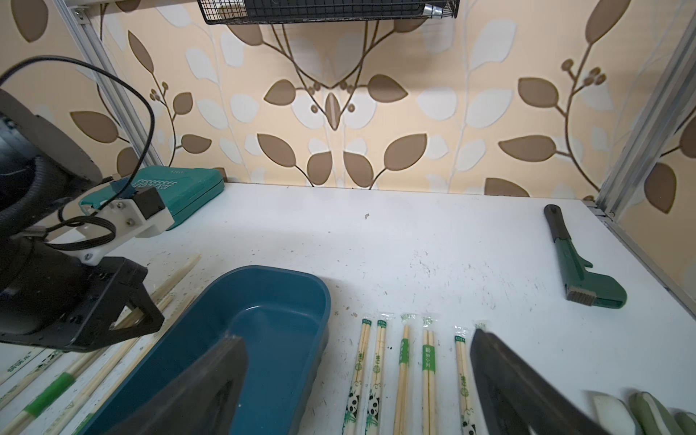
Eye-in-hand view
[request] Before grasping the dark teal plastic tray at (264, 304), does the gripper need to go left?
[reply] yes
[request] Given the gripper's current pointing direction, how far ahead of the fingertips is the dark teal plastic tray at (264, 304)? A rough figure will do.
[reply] Approximately 19 centimeters.
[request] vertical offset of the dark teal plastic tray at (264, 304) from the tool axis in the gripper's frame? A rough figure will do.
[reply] Down: 18 centimeters.
